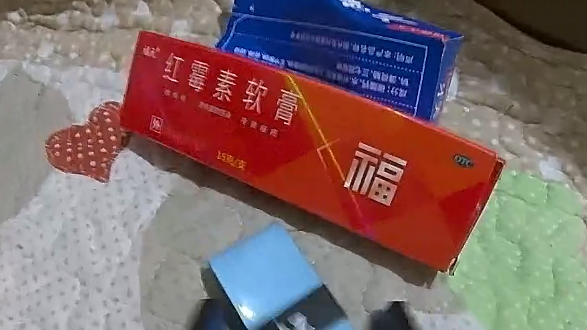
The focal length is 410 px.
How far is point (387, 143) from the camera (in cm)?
11.6
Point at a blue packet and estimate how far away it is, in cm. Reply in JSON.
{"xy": [294, 21], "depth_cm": 15.3}
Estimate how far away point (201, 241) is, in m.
0.14
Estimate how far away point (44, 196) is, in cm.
14.8
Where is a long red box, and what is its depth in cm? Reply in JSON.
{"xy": [379, 172], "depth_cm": 11.9}
